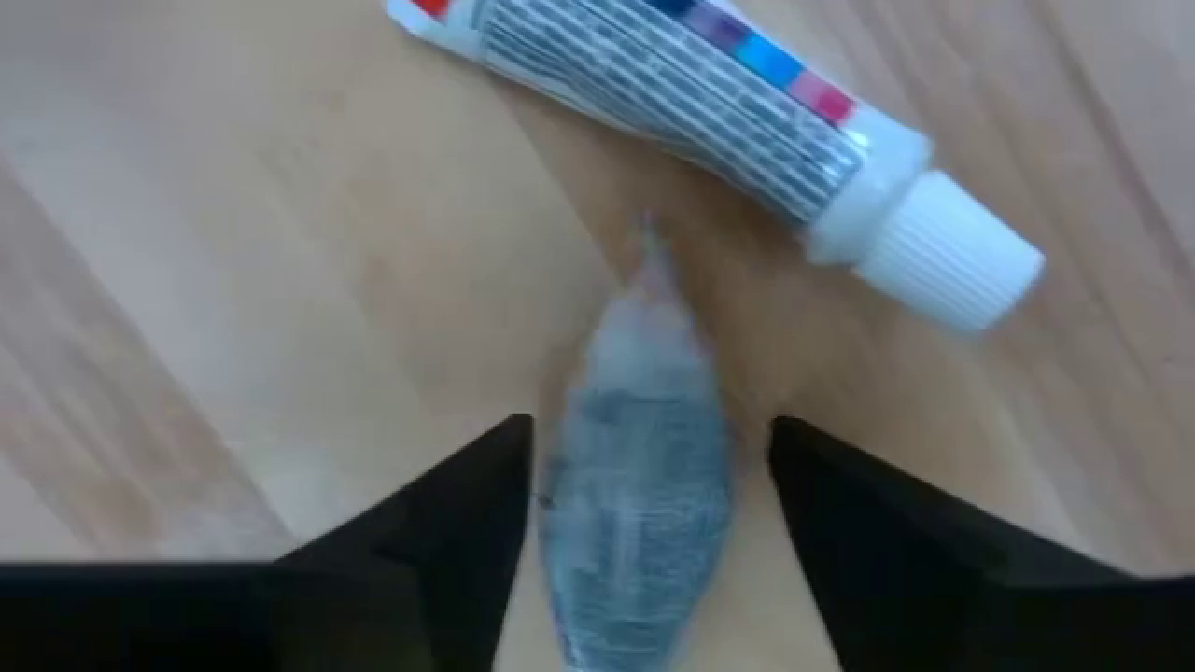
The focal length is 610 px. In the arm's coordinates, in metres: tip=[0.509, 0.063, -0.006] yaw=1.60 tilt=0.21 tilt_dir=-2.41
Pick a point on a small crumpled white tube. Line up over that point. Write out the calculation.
Small crumpled white tube: at (633, 469)
Spot straight below the gripper: (655, 441)
Error right in the picture ≈ -0.002 m
Error up in the picture ≈ 0.001 m
Picture right, in the arm's axes = (cos(yaw), sin(yaw)) = (cos(1.60), sin(1.60)) = (-0.029, 1.000)
Picture up, in the arm's axes = (-sin(yaw), cos(yaw)) = (-1.000, -0.029)
Move = error right × picture right + error up × picture up = -0.002 × (-0.029, 1.000) + 0.001 × (-1.000, -0.029) = (-0.001, -0.002) m
Target = tip + move = (0.509, 0.063) + (-0.001, -0.002) = (0.508, 0.061) m
Length of the move = √((-0.001)² + (-0.002)²) = 0.002 m
Lined up before moving (within 0.02 m)? 0.002 < 0.02, so yes
